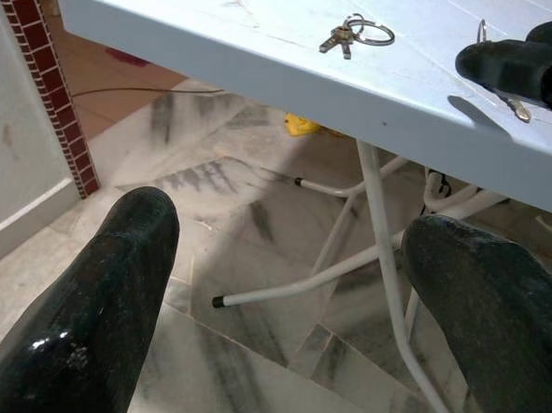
Does the spot at pixel (41, 161) appear closer to the camera than the spot at pixel (179, 398) in this picture? Yes or no? No.
I'm trying to tell which is farther from the camera, the spot at pixel (276, 63) or the spot at pixel (120, 276). The spot at pixel (276, 63).
In this image, which is closer: the spot at pixel (304, 393) or the spot at pixel (461, 99)? The spot at pixel (461, 99).
